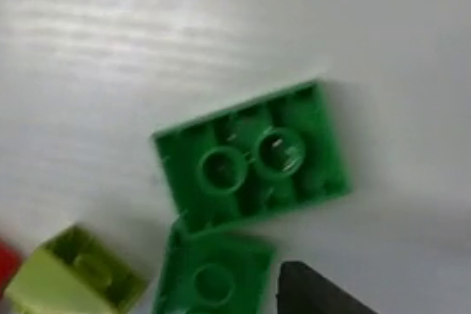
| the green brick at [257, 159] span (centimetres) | 4.6 |
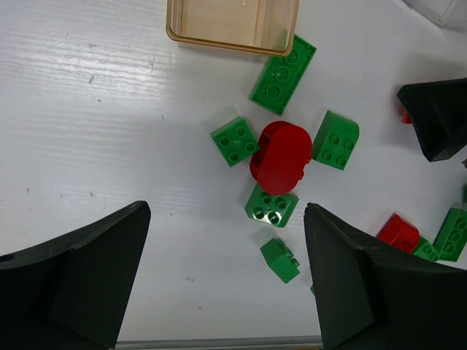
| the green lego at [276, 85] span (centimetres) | 6.3 |
